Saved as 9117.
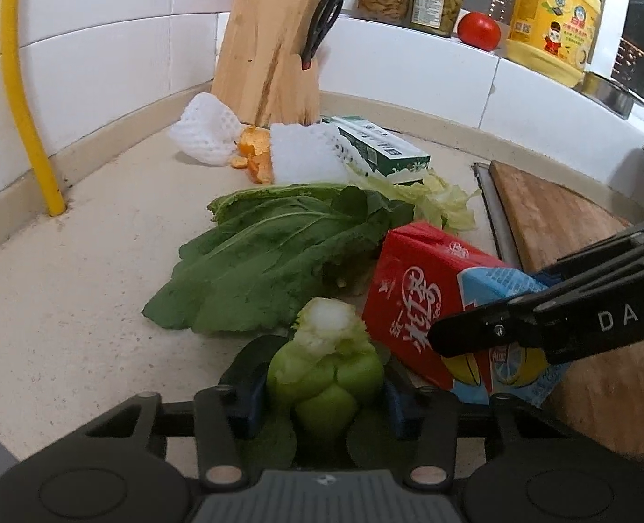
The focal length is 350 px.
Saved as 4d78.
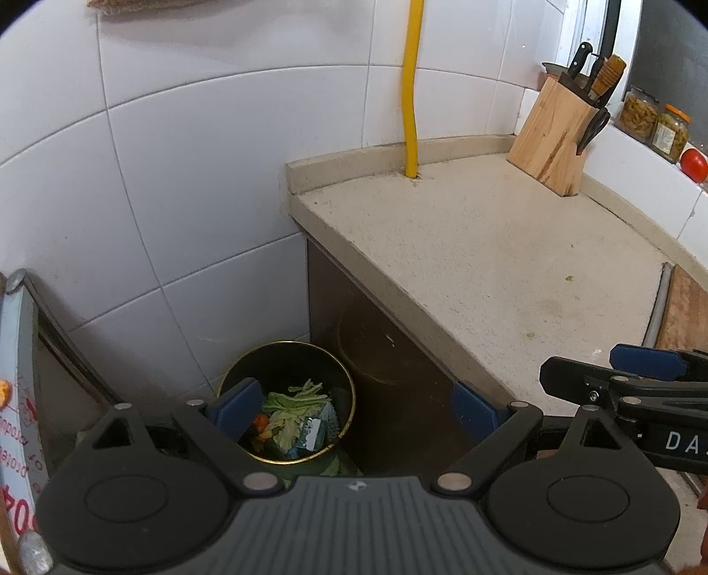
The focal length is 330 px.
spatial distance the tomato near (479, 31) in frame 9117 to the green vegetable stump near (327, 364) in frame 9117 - 540 millimeters
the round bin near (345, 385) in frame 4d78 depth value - 563 millimeters
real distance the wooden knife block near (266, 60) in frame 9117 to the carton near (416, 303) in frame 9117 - 383 millimeters
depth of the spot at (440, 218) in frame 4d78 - 403 millimeters
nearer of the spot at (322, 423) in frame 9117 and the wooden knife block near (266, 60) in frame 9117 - The spot at (322, 423) in frame 9117
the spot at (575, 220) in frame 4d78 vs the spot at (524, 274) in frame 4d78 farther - The spot at (575, 220) in frame 4d78
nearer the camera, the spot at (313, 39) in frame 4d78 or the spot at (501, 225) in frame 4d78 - The spot at (313, 39) in frame 4d78
